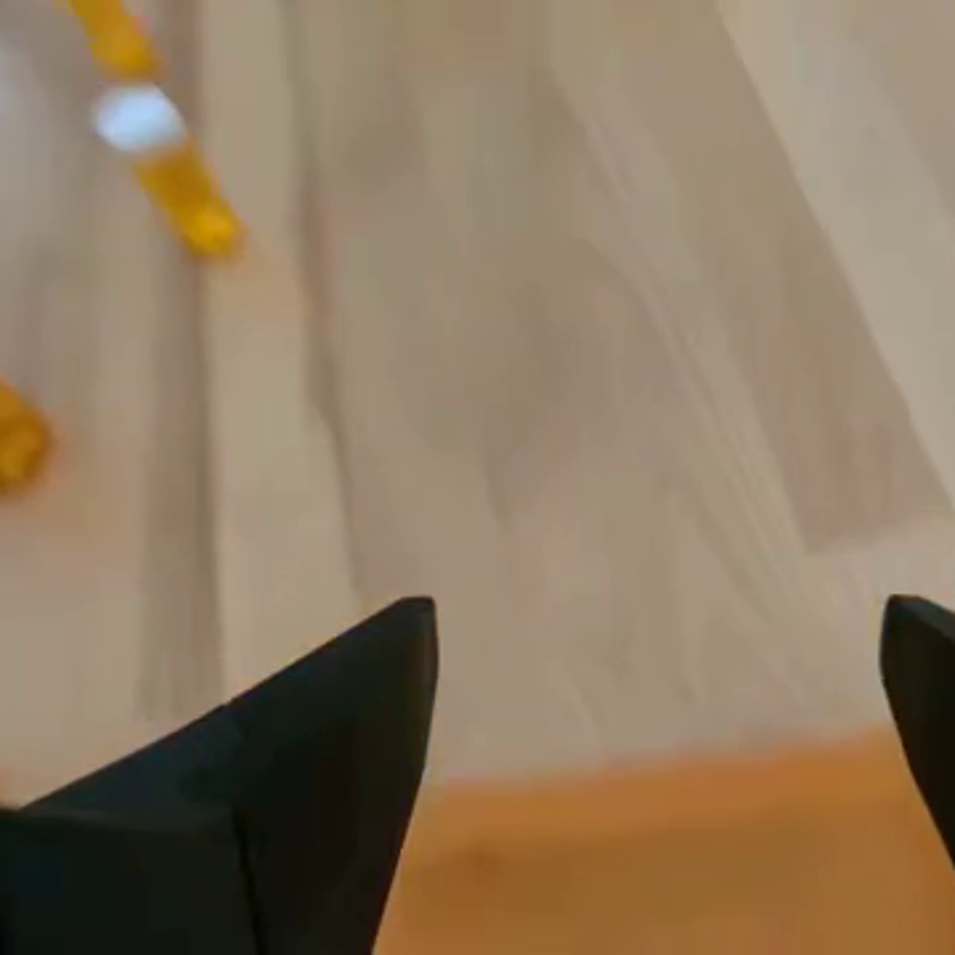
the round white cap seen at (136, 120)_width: 1.1 inches.
